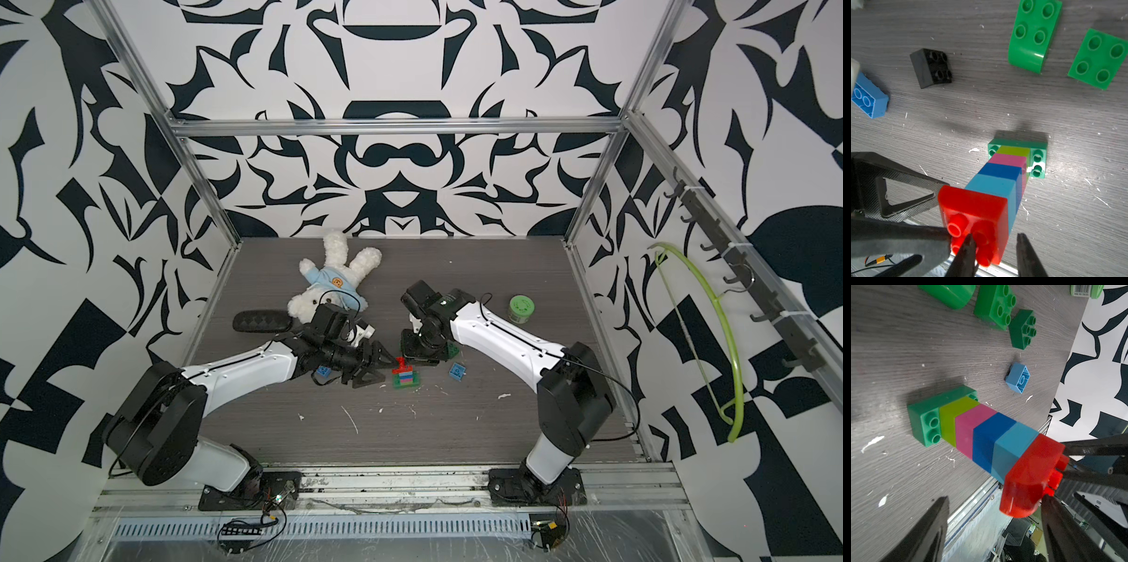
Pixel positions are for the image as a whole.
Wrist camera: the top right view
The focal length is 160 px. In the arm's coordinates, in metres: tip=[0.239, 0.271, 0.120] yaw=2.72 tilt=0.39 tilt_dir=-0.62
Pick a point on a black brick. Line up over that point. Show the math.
Black brick: pixel (931, 67)
Spot straight below the gripper: (1001, 240)
Gap right in the image ≈ -0.107 m
Gap up in the image ≈ 0.090 m
Image right, in the arm's axes = (cos(yaw), sin(yaw)) = (cos(2.72), sin(2.72)) = (-0.912, 0.409)
Image up, in the arm's axes = (-sin(yaw), cos(yaw)) = (-0.409, -0.912)
Move = gap right * image right + gap up * image up = -0.107 * (-0.912, 0.409) + 0.090 * (-0.409, -0.912) = (0.061, -0.126) m
New position = tip + move = (0.239, 0.271) + (0.061, -0.126) = (0.300, 0.145) m
Length of the move = sqrt(0.061^2 + (-0.126)^2) = 0.140 m
Lined up before the move (within 0.02 m)? 0.140 >= 0.02, so no
